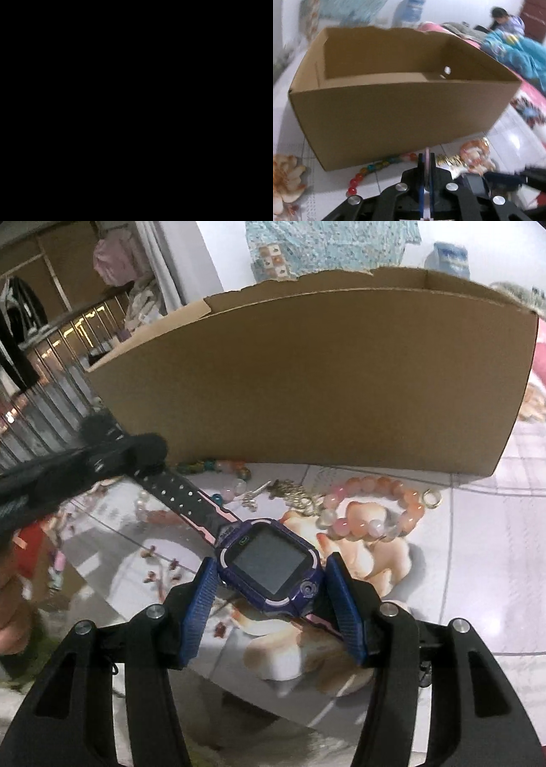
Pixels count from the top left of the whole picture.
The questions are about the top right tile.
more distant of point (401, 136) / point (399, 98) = point (401, 136)
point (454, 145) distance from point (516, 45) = 82 centimeters
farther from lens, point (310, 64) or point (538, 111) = point (538, 111)
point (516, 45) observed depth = 65 centimeters
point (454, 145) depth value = 22 centimeters
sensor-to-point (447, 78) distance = 38 centimeters
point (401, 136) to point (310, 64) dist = 13 centimeters
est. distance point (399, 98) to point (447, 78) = 29 centimeters
